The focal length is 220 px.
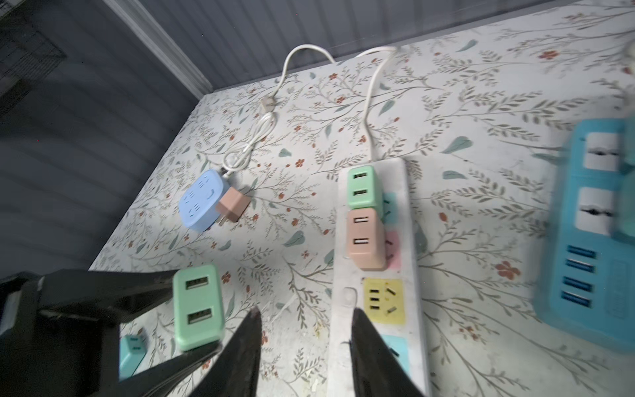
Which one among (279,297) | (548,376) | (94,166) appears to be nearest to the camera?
(548,376)

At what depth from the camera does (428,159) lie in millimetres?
268

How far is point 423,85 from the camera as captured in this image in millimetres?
324

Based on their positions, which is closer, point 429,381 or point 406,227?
point 429,381

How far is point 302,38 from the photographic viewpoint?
50.0 centimetres

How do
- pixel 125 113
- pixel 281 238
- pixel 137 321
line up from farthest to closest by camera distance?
1. pixel 125 113
2. pixel 137 321
3. pixel 281 238

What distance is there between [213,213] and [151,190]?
12.63 inches

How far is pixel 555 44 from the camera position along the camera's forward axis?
0.852 feet

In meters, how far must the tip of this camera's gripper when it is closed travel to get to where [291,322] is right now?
0.182

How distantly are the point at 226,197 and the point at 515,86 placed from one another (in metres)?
0.414

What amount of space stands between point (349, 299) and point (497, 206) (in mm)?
165

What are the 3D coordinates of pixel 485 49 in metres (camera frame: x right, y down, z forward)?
(0.245, -0.183, 0.303)

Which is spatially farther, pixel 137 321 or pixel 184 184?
pixel 184 184

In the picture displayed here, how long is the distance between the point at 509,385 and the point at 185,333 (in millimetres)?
222

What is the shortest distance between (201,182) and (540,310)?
1.537ft

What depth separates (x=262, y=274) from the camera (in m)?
0.303

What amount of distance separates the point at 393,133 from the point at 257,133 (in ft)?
0.840

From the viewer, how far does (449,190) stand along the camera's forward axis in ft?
0.787

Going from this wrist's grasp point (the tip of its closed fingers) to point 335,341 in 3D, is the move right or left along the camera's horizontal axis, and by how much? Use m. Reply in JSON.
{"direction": "right", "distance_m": 0.027}

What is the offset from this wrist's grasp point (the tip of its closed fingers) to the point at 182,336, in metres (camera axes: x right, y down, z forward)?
(-0.063, 0.020, 0.023)

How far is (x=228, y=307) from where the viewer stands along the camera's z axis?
304 millimetres

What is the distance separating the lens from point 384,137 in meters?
0.313

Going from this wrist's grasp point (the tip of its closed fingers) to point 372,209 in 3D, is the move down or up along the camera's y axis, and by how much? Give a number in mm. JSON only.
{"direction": "up", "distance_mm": 37}

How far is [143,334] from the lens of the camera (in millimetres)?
354

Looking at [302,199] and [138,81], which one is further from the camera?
[138,81]

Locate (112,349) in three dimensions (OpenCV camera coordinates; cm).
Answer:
(-13.3, 10.1, 15.4)

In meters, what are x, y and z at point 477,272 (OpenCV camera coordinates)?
(0.152, 0.066, 0.197)
